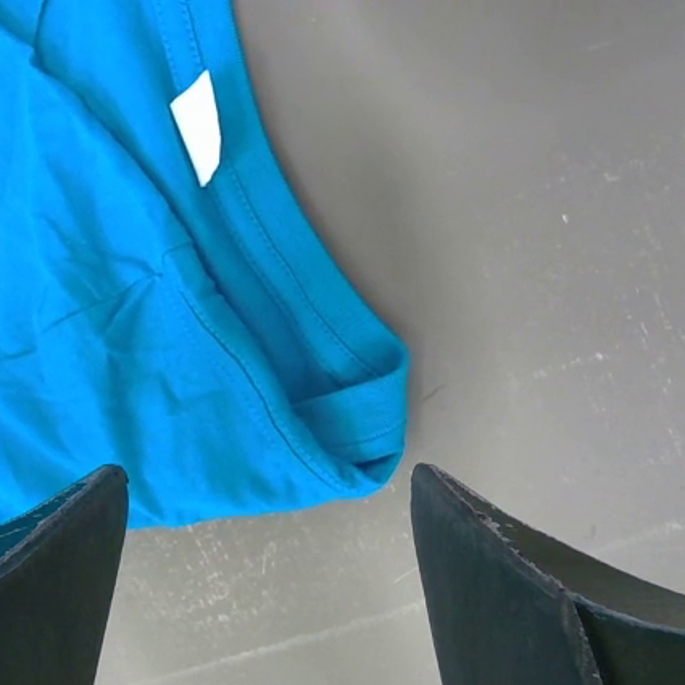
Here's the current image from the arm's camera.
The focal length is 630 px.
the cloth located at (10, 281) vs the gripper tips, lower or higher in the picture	higher
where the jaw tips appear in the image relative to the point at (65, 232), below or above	below
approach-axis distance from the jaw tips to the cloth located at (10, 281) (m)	0.08
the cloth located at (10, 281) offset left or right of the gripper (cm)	left: 9
